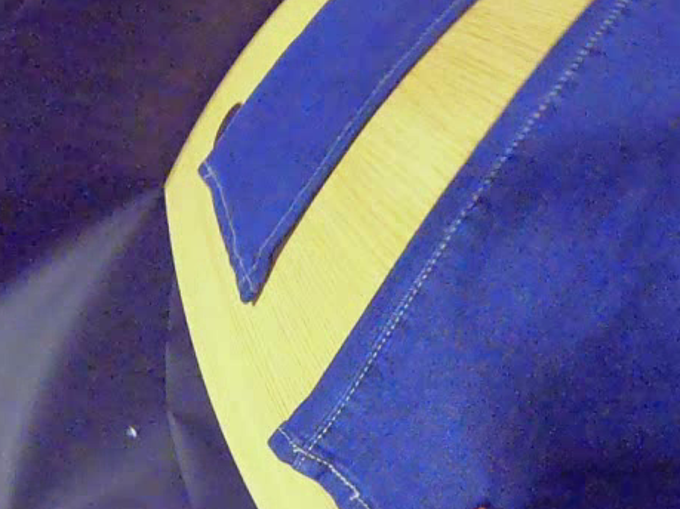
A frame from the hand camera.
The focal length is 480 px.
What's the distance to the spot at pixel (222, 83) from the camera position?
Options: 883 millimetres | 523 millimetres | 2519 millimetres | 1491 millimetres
523 millimetres
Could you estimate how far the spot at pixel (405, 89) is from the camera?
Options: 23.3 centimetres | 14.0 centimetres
23.3 centimetres
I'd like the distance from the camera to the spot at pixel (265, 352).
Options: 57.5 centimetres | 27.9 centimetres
27.9 centimetres
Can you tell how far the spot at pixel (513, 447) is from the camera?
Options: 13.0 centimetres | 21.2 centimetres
13.0 centimetres
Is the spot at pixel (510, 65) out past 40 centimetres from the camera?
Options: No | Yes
No
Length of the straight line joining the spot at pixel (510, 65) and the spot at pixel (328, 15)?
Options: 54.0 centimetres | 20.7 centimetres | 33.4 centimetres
20.7 centimetres
